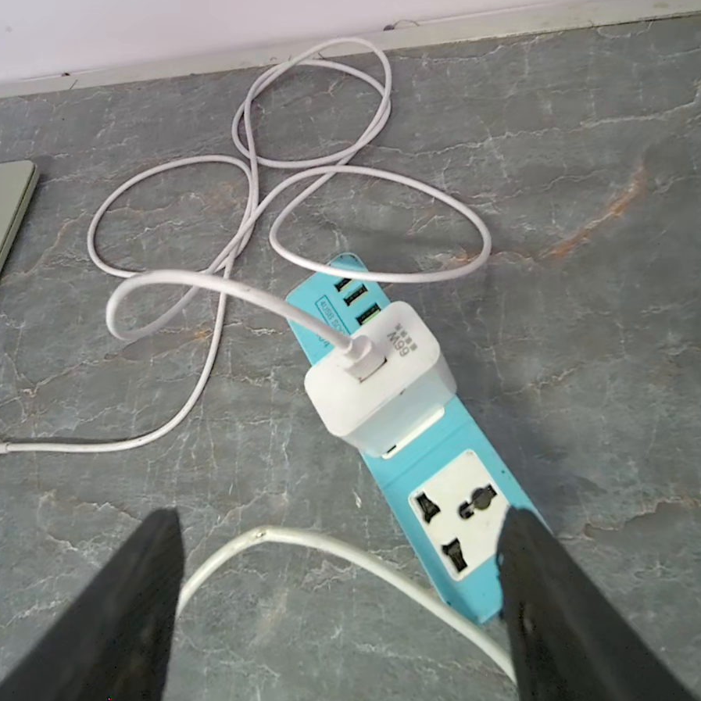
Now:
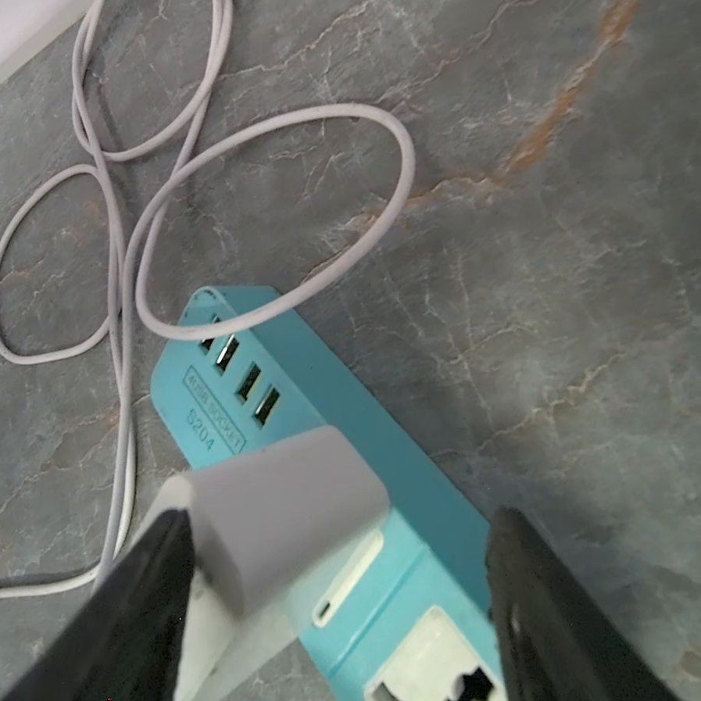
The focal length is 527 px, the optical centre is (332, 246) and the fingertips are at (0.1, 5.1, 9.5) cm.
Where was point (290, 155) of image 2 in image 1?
[405, 206]
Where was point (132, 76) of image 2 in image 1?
[292, 119]
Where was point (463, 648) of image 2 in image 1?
[482, 473]
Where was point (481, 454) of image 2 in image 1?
[492, 403]
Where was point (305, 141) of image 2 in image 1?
[418, 202]
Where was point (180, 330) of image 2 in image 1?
[327, 268]
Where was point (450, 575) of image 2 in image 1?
[484, 435]
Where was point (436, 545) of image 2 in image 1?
[476, 420]
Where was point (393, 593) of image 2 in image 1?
[443, 441]
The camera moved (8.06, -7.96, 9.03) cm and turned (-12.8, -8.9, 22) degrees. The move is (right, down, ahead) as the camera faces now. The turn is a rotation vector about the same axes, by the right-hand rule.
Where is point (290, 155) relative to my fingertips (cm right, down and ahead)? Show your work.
Same point in image 1: (405, 206)
Lens distortion: small
Without the rotation = (405, 206) rotated by (12.8, 8.9, -22) degrees = (449, 39)
Shift in x = 449 - 290 = 159 px
Pixels from centre = 449 - 332 = 117 px
Depth = (focal length × move right - pixels from centre × move ahead) / shift = (527 × 8.06 - 117 × 9.03) / 159 = (4247.62 - 1056.51) / 159 = 3191.11 / 159 = 20.1 cm
Right of the camera ≈ -1.6 cm
Down from the camera ≈ -3.2 cm
From the fingertips = (right, down, depth) - fingertips = (-1.6, -3.2, 20.1) - (0.1, 5.1, 9.5) = (-1.7, -8.3, 10.6) cm
Would the fingertips close on that exact spot? no
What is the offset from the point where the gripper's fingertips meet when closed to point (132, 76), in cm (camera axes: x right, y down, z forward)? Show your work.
Same point in image 1: (292, 119)
Lens distortion: small
Without the rotation = (292, 119) rotated by (12.8, 8.9, -22) degrees = (301, 0)
Shift in x = 301 - 132 = 169 px
Pixels from centre = 301 - 332 = -31 px
Depth = (focal length × move right - pixels from centre × move ahead) / shift = (527 × 8.06 - (-31) × 9.03) / 169 = (4247.62 - (-279.93)) / 169 = 4527.55 / 169 = 26.8 cm
Right of the camera ≈ -10.2 cm
Down from the camera ≈ -8.0 cm
From the fingertips = (right, down, depth) - fingertips = (-10.2, -8.0, 26.8) - (0.1, 5.1, 9.5) = (-10.3, -13.1, 17.3) cm
Would the fingertips close on that exact spot? no
